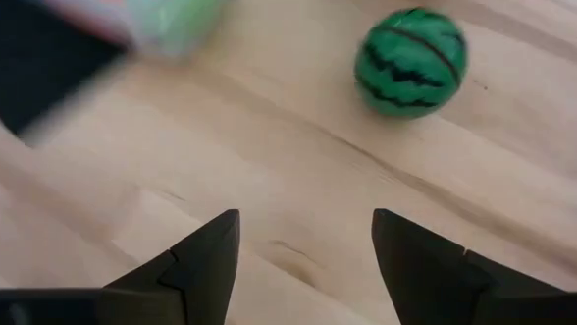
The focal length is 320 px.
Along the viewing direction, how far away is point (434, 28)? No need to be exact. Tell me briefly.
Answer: Roughly 16 centimetres.
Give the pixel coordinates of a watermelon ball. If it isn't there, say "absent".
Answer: (410, 62)
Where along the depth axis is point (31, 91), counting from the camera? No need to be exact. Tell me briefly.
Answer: 21 centimetres or so.
